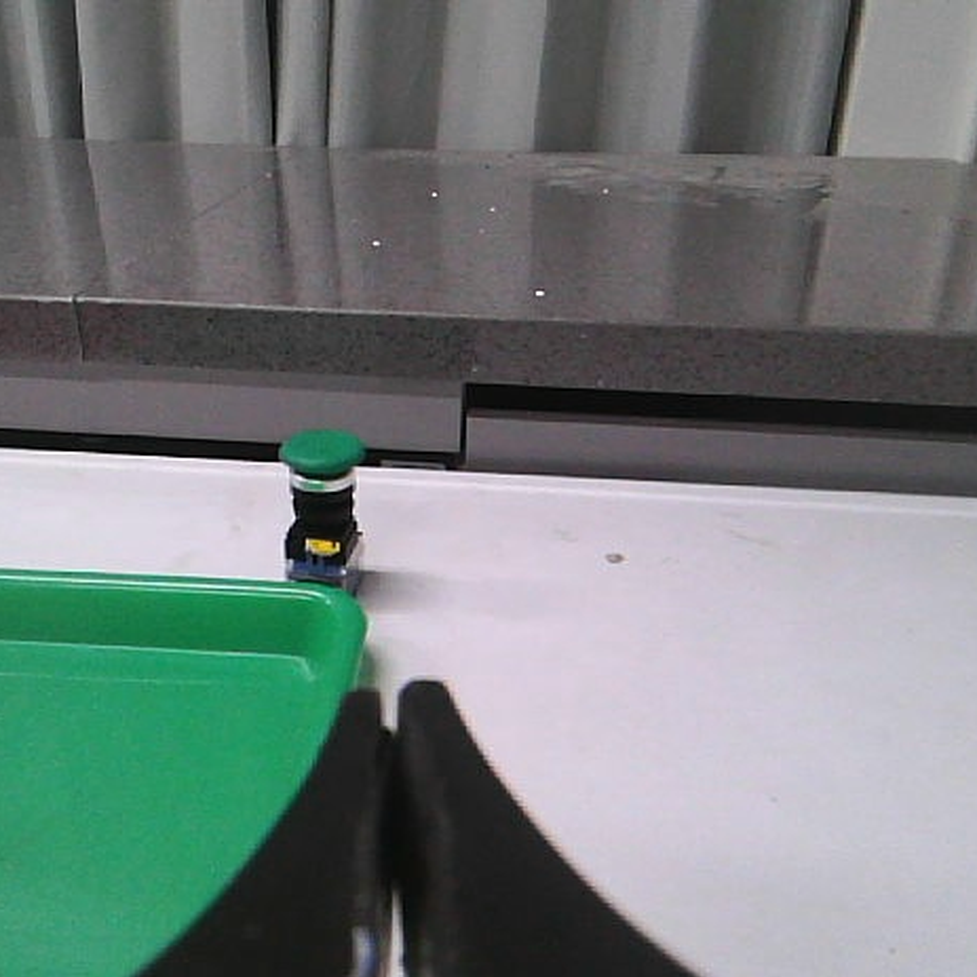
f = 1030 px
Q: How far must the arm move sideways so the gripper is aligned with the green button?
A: 3.3 cm to the left.
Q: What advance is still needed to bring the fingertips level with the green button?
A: ~33.3 cm.
